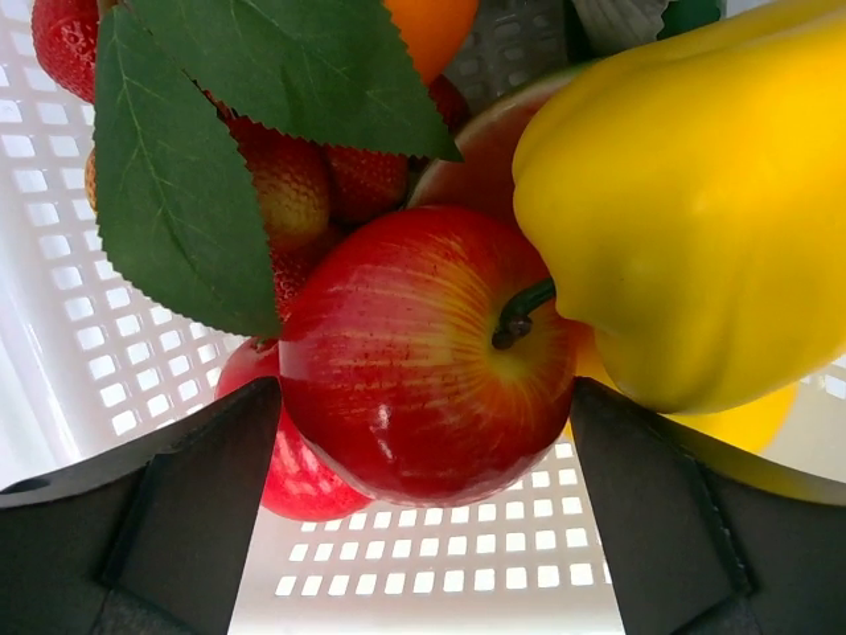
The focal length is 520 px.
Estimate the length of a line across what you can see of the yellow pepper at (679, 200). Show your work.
Real size ≈ 7.5 cm
Endpoints: (679, 36), (679, 413)
Size in pixels = 413 − 36 = 377 px
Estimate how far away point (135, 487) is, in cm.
7.7
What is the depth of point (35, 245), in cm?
15.7
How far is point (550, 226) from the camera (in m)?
0.097
